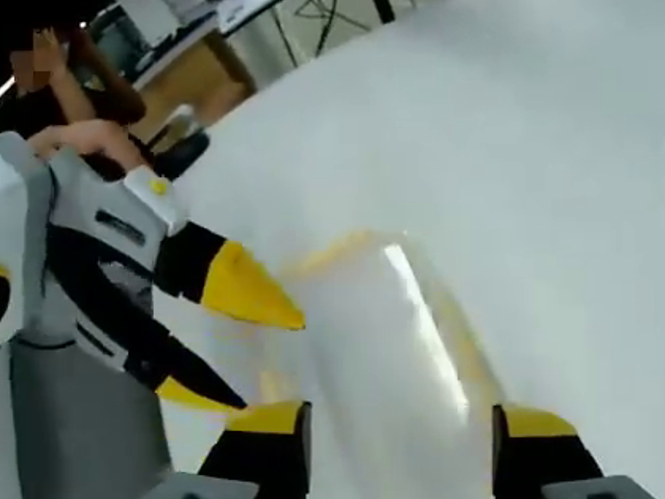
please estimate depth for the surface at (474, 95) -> It's 308 mm away.
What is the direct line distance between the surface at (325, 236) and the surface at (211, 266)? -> They're about 182 mm apart.
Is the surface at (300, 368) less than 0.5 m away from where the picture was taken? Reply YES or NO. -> YES.
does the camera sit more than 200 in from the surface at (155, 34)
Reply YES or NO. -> NO.
